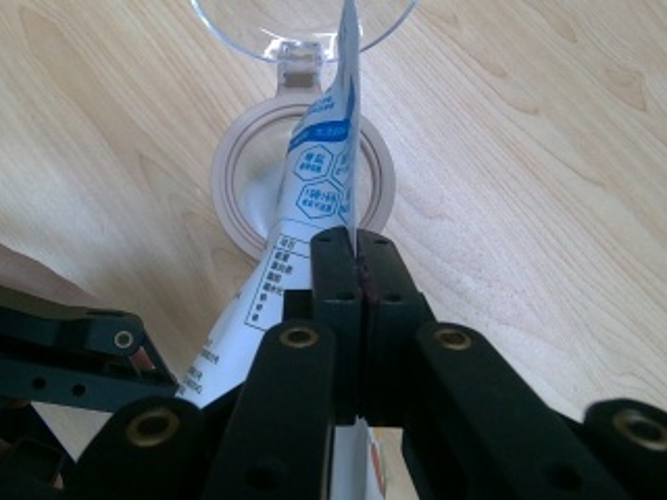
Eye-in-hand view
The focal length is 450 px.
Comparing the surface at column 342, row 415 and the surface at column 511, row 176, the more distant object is the surface at column 511, row 176.
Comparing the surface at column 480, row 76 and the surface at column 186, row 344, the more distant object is the surface at column 480, row 76.
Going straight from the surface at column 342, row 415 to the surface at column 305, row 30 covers 27.8 centimeters.
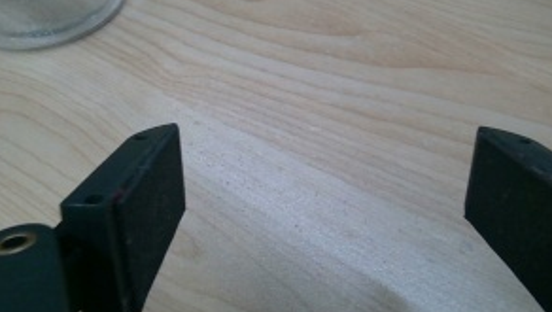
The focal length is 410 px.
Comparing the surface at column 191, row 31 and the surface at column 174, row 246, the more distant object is the surface at column 191, row 31.
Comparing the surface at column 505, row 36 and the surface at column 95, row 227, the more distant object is the surface at column 505, row 36.
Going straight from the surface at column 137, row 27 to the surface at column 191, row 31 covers 2.6 centimeters.
